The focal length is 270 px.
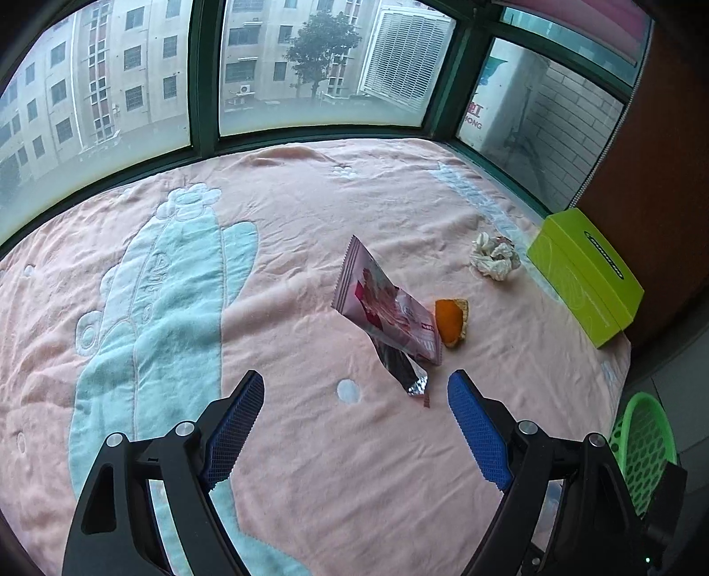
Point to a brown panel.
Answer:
[665,155]

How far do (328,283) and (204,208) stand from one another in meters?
0.212

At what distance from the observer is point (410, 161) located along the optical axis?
50.6 cm

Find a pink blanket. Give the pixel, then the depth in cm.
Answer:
(288, 213), 33.2 cm

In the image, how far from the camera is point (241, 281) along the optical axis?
25.8 centimetres

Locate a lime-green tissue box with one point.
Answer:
(585, 275)

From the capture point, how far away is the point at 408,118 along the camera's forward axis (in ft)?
2.060

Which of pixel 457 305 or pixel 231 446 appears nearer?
pixel 231 446

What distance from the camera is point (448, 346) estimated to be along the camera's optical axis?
0.825 ft

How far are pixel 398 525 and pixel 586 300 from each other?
1.277 ft

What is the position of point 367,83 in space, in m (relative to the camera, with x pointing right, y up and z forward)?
(0.030, 0.506, 0.482)

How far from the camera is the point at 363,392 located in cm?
21.6

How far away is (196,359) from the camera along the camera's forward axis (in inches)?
7.92

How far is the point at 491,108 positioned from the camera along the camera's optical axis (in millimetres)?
688

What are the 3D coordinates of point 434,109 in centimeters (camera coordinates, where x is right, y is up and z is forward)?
(22.4, 54.1, 60.3)

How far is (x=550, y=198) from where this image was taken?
89.9cm

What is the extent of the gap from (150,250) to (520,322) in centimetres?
46.2

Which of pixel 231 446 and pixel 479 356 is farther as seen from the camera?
pixel 479 356

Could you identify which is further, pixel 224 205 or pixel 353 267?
pixel 224 205

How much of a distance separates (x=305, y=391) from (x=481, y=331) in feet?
0.636
